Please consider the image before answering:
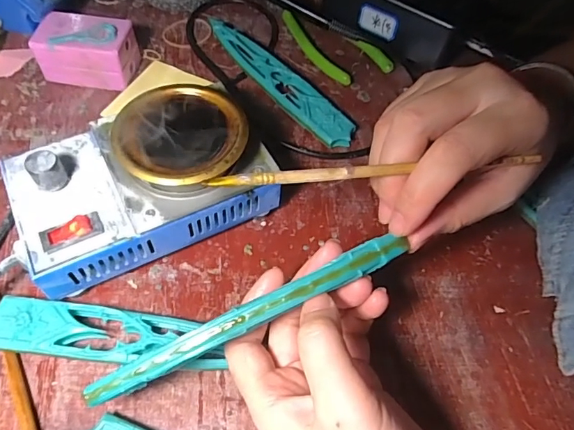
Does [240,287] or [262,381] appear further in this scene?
[240,287]

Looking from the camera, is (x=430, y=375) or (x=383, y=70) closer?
(x=430, y=375)

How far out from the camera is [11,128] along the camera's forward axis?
1.116 feet

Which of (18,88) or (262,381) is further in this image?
(18,88)

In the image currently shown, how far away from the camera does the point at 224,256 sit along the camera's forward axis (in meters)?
0.294

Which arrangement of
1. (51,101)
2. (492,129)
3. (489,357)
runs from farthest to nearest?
(51,101)
(489,357)
(492,129)

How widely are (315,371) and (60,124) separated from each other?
28.3 cm

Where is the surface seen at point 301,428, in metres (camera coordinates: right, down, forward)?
(0.006, 0.092, 0.192)

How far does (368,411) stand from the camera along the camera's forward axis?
173mm

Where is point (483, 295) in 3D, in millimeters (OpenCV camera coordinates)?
(128, 52, 291)

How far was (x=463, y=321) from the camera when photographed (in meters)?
0.281

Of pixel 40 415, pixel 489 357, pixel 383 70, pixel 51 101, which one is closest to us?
pixel 40 415

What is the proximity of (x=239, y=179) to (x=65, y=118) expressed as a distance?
227 millimetres

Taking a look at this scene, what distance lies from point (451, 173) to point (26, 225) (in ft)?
0.743

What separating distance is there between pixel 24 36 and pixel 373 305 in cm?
37.4

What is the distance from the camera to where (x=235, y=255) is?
0.295m

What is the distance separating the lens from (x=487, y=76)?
0.210m

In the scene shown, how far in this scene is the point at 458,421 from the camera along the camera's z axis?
0.249 meters

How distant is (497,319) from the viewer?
28.3 centimetres

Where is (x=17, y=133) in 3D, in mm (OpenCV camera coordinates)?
(-204, -61, 338)

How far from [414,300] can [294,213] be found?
3.91 inches

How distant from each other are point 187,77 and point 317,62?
115mm

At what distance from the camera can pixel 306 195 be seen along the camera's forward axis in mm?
325
